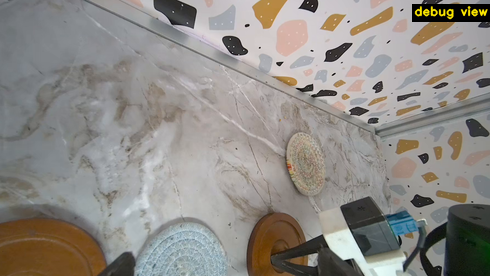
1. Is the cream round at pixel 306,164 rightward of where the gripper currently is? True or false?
true
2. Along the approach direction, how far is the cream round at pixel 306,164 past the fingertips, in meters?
0.231 m
